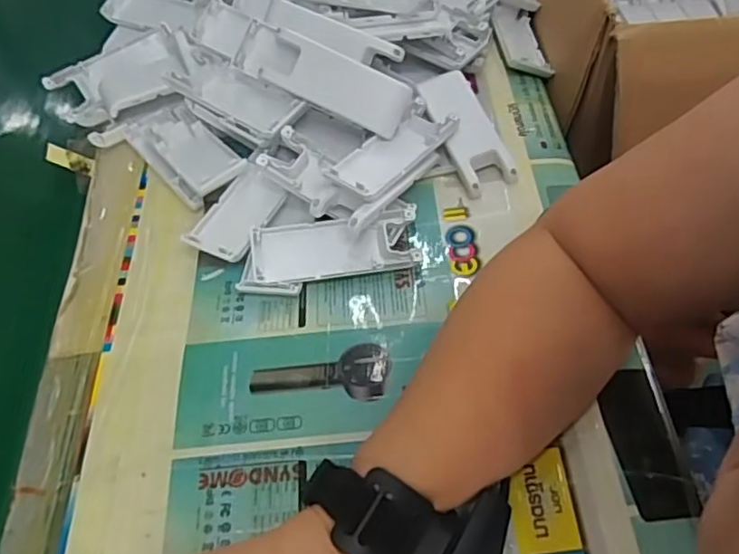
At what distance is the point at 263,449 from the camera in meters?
0.351

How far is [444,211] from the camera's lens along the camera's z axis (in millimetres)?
432

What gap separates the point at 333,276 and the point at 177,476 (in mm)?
142

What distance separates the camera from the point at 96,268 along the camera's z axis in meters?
0.432

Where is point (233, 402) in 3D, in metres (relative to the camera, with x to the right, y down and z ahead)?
(-0.076, 0.070, 0.364)

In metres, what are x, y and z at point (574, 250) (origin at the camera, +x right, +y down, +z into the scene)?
(0.106, -0.014, 0.314)

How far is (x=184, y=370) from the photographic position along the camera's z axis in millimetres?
380

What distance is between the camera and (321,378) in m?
0.369

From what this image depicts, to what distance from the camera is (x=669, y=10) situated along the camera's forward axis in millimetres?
764

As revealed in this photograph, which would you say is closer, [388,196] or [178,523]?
[178,523]

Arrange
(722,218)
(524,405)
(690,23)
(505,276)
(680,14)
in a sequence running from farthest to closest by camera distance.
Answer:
(680,14)
(690,23)
(505,276)
(524,405)
(722,218)

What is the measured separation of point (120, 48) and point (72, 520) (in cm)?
37.4

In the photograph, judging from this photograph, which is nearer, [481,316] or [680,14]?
[481,316]

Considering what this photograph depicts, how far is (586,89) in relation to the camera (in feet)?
1.516

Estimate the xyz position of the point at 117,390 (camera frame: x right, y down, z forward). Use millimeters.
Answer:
(-142, 64, 373)

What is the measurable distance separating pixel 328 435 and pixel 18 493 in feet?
0.539

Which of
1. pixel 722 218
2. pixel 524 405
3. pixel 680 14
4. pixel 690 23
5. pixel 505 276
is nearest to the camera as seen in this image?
pixel 722 218

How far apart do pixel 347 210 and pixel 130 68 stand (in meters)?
0.236

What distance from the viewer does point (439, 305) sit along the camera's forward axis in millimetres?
388

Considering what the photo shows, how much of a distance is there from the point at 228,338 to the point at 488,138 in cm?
22.4

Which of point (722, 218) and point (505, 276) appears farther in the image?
point (505, 276)

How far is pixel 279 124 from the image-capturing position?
0.429 metres

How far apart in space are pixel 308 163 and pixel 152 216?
4.51 inches
